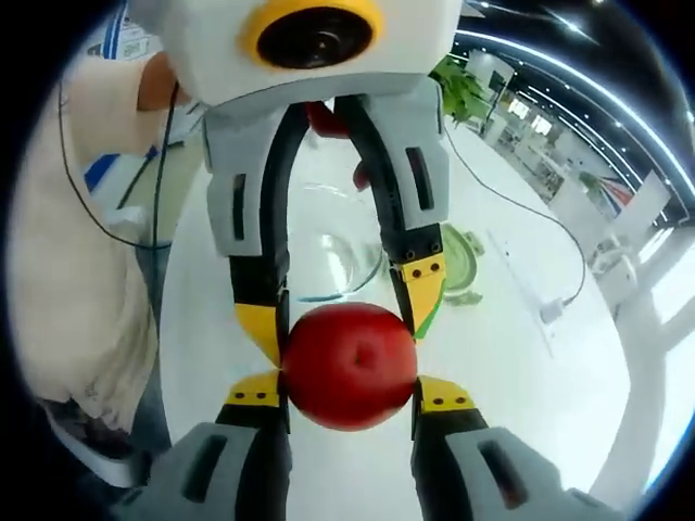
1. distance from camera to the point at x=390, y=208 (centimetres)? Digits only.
9.5
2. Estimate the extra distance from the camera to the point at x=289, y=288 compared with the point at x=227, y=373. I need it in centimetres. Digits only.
7.4
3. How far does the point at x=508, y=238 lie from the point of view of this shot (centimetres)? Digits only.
44.3
